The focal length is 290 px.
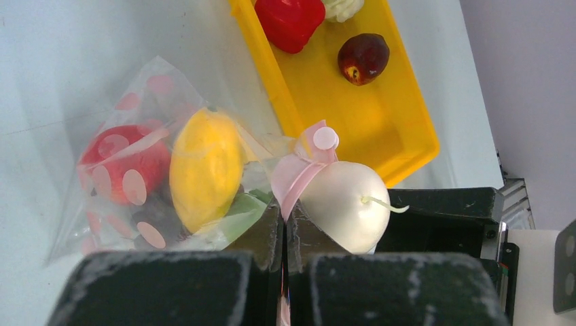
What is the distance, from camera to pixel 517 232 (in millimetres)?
172

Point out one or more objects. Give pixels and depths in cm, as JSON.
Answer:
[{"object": "tray", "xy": [401, 128], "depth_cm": 52.1}, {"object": "zipper", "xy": [294, 178], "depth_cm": 12.6}, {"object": "zip-top bag", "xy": [109, 196], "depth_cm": 29.4}]

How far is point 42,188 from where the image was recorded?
29.4 centimetres

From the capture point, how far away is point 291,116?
365mm

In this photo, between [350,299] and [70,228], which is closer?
[350,299]

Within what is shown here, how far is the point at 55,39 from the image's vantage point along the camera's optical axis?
0.310 meters

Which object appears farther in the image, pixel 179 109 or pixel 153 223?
pixel 179 109

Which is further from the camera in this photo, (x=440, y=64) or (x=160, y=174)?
(x=440, y=64)

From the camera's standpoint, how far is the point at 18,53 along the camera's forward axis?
0.295m

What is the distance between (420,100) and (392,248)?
1.086 feet

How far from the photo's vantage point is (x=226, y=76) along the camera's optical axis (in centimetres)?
39.4

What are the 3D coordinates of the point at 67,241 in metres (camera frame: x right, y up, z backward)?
(-0.230, -0.081, -0.299)

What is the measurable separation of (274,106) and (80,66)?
22.9 cm

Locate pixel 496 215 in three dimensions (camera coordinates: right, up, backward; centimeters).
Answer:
(12.4, -3.1, -17.4)

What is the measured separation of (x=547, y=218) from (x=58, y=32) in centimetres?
98.6

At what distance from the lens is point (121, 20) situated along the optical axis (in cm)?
34.1

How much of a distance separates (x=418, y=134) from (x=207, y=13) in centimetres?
38.0

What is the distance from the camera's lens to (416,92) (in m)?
0.476
